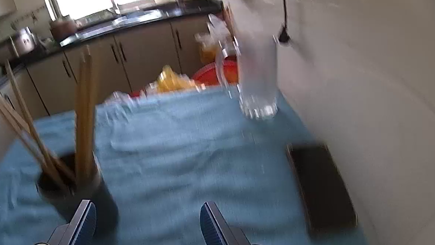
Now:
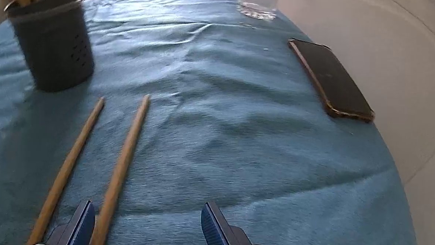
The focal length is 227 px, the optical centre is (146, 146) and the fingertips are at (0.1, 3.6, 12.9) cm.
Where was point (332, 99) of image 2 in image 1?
[316, 220]
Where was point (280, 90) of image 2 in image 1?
[269, 224]
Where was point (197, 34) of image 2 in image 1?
[202, 166]
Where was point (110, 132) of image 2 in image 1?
out of view
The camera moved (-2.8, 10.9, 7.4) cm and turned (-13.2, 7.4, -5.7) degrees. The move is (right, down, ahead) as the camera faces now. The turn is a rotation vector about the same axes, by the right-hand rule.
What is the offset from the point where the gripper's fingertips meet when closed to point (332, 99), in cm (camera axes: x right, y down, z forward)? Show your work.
Same point in image 1: (316, 220)
Lens distortion: too large to triangulate
Depth by eye ≈ 18.1 cm
Right of the camera ≈ 20.1 cm
Down from the camera ≈ -5.1 cm
From the fingertips = (right, down, depth) - fingertips = (20.1, -5.1, 18.1) - (0.1, 3.6, 12.9) = (20.0, -8.7, 5.2) cm
Between the fingers? no
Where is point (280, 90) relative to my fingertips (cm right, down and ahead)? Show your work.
Same point in image 1: (269, 224)
Lens distortion: too large to triangulate
Depth by eye ≈ 20.1 cm
Right of the camera ≈ 13.9 cm
Down from the camera ≈ -5.8 cm
From the fingertips = (right, down, depth) - fingertips = (13.9, -5.8, 20.1) - (0.1, 3.6, 12.9) = (13.8, -9.4, 7.2) cm
Between the fingers? no
